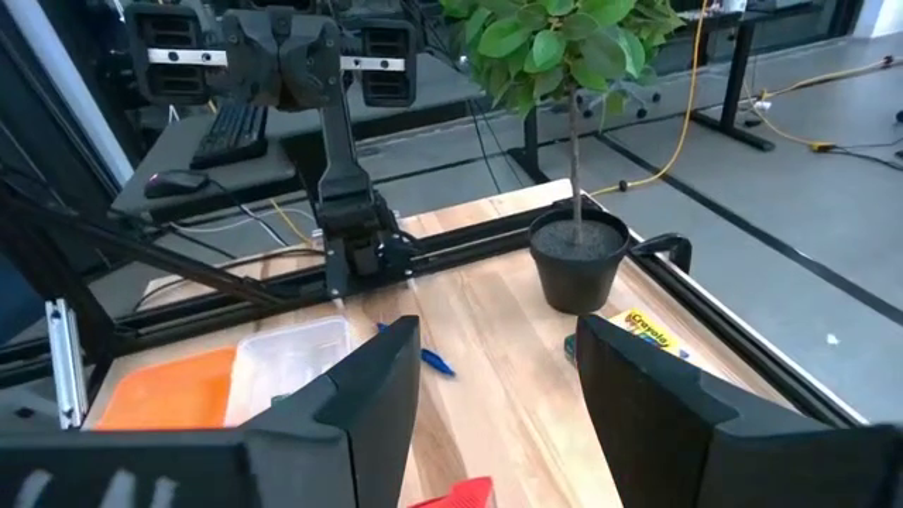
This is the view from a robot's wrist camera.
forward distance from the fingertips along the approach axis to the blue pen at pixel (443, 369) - 0.36 m.
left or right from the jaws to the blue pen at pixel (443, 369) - Left.
